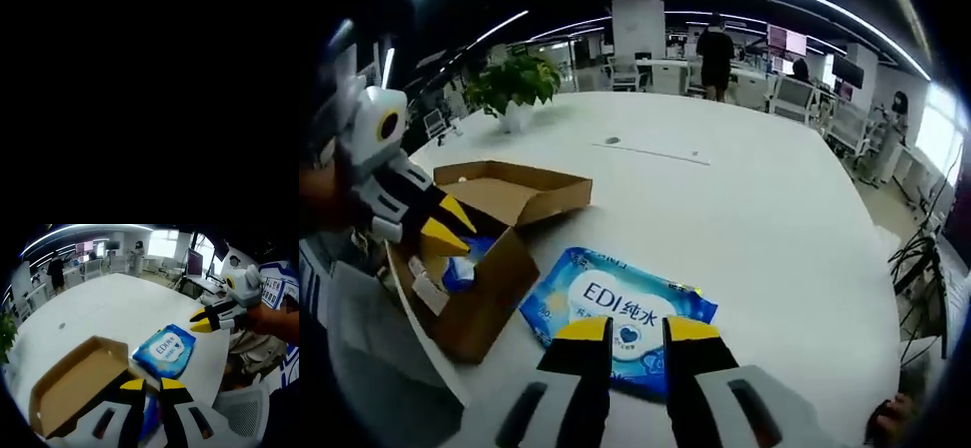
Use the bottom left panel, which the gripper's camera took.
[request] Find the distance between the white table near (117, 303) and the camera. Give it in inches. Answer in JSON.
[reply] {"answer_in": 17.3}
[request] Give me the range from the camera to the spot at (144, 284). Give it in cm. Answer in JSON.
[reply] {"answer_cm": 66.5}
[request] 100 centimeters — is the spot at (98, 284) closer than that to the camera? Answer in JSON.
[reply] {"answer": true}
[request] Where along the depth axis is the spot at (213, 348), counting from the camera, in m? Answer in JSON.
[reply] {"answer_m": 0.321}
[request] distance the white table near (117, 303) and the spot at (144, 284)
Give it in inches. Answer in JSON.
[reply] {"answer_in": 13.3}
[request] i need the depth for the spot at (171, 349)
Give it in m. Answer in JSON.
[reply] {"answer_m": 0.257}
